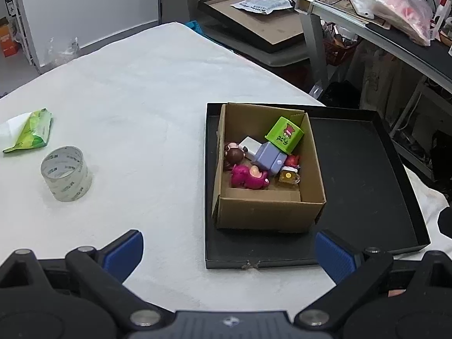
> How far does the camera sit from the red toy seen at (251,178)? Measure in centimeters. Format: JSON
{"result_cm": 45.9}
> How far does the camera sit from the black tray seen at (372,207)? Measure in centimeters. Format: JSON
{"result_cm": 47.6}
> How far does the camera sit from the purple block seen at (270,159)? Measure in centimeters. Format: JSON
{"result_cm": 46.0}
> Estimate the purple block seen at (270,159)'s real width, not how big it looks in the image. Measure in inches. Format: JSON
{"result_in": 1.8}
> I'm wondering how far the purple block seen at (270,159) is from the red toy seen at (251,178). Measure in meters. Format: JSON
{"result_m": 0.044}
